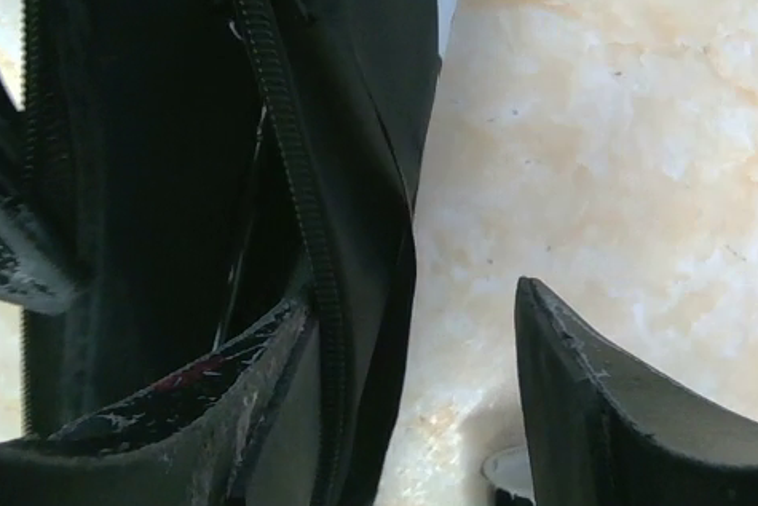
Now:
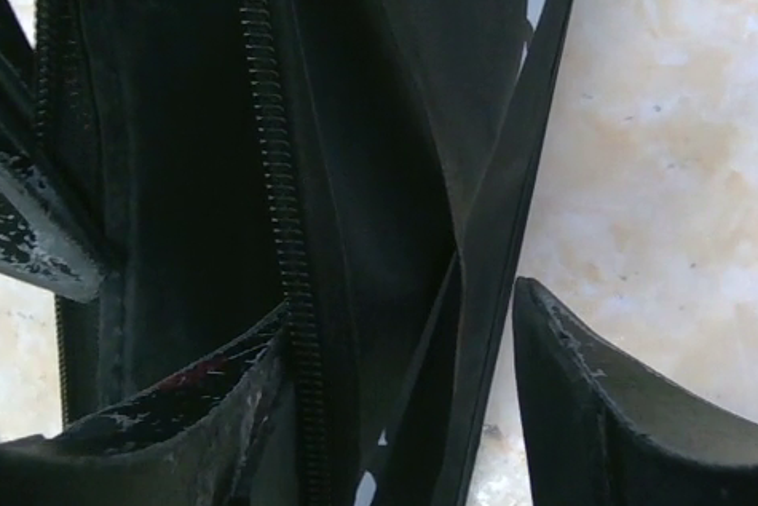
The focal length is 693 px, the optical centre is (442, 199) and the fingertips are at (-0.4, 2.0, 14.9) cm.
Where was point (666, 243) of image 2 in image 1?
[525, 229]
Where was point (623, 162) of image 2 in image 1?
[486, 159]
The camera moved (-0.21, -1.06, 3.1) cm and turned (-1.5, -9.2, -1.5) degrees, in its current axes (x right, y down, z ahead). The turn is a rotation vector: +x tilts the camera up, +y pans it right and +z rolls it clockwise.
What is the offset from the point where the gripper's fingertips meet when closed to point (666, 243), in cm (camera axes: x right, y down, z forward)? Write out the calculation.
Match in image 1: (525, 229)
Lens distortion: small
With the camera's turn undone = (525, 229) rotated by (1.5, 9.2, 1.5) degrees = (640, 215)
Shift in y = 215 - 243 = -28 px
Pixels from centre = 215 - 199 = 16 px
Depth = (focal length · move down - pixels from centre · move ahead) / shift = (693 · (-1.06) - 16 · 3.1) / (-28) = (-734.58 - 49.6) / (-28) = -784.18 / (-28) = 28.0 cm
Right of the camera = (x - centre x) · depth / focal length = (666 - 442) · 28.0 / 693 = 9.1 cm
Down from the camera = (y - centre y) · depth / focal length = (243 - 199) · 28.0 / 693 = 1.8 cm
Offset = (right, down, depth) - fingertips = (9.1, 1.8, 28.0) - (-0.4, 2.0, 14.9) = (9.5, -0.2, 13.1) cm
Would the fingertips close on that exact spot? no
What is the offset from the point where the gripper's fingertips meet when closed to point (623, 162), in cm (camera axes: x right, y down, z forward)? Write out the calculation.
Match in image 1: (486, 159)
Lens distortion: small
With the camera's turn undone = (486, 159) rotated by (1.5, 9.2, 1.5) degrees = (601, 142)
Shift in x = 601 - 623 = -22 px
Pixels from centre = 601 - 442 = 159 px
Depth = (focal length · move right - pixels from centre · move ahead) / shift = (693 · (-0.21) - 159 · 3.1) / (-22) = (-145.53 - 492.9) / (-22) = -638.43 / (-22) = 29.0 cm
Right of the camera = (x - centre x) · depth / focal length = (623 - 442) · 29.0 / 693 = 7.6 cm
Down from the camera = (y - centre y) · depth / focal length = (162 - 199) · 29.0 / 693 = -1.5 cm
Offset = (right, down, depth) - fingertips = (7.6, -1.5, 29.0) - (-0.4, 2.0, 14.9) = (8.0, -3.5, 14.1) cm
Would the fingertips close on that exact spot? no
